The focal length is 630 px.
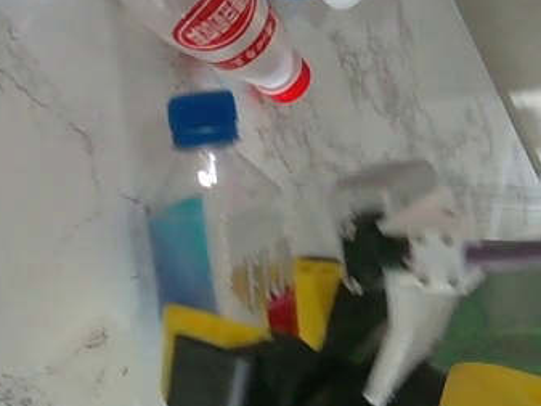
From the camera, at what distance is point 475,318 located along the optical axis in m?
0.50

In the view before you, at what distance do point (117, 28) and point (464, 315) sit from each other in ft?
1.12

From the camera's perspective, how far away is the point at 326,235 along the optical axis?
0.46 metres

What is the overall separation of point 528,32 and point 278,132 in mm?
393

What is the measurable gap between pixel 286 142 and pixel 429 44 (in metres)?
0.24

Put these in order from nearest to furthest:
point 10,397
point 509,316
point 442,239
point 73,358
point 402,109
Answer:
point 442,239, point 10,397, point 73,358, point 509,316, point 402,109

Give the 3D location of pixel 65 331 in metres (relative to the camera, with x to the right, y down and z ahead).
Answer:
(-0.095, 0.060, 0.282)

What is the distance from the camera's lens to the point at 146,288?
322 mm

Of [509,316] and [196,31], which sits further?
[509,316]

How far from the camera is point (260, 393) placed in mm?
240

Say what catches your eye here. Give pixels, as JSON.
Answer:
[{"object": "clear blue-capped plastic bottle", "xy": [199, 222]}]

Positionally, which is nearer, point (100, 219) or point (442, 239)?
point (442, 239)

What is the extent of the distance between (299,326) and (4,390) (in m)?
0.14

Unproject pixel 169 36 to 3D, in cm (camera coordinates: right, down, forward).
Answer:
(-4.6, -7.5, 28.0)

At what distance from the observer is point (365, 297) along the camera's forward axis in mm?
273

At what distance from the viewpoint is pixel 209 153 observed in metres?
0.30

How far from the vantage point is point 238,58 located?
315 mm

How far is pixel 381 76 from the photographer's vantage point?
0.51 m
